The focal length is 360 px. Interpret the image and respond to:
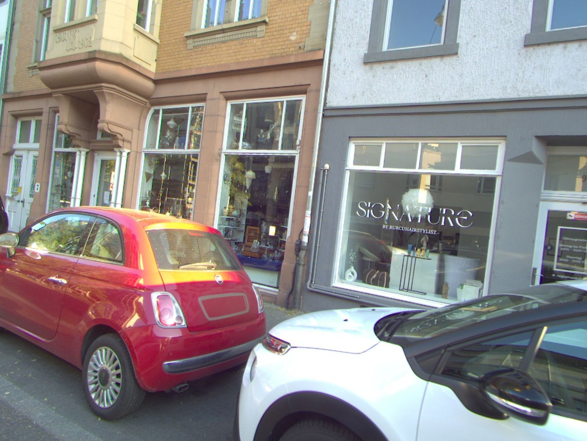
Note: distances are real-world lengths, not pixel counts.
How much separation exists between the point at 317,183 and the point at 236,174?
3.01 m

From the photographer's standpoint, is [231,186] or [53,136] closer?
[231,186]

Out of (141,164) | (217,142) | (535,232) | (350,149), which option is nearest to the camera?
(535,232)

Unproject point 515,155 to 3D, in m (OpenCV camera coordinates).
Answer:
(3.12, -0.88, 5.17)

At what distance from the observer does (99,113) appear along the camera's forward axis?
9.52 meters

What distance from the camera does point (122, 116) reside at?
852 cm

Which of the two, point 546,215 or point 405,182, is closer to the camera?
point 546,215

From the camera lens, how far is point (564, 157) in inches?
215

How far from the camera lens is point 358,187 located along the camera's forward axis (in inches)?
296

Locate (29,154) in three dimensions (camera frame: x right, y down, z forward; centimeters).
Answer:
(-865, -207, 1180)

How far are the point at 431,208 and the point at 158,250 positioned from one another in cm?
435

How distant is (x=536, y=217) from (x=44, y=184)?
12.4m

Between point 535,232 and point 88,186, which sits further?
point 88,186

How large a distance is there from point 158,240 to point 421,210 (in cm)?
425

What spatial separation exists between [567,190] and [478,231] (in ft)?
16.1

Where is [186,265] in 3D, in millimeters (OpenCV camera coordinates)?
(-1169, 472, 3921)

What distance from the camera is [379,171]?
20.0 feet

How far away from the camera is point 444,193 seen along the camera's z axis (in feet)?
34.6

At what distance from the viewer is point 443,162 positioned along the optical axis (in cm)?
568

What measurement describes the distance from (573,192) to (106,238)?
606 centimetres

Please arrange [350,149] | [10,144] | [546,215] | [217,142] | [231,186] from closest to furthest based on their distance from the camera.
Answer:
[546,215] → [350,149] → [217,142] → [231,186] → [10,144]

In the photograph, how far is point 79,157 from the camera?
377 inches

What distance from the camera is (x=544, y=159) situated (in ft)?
16.6
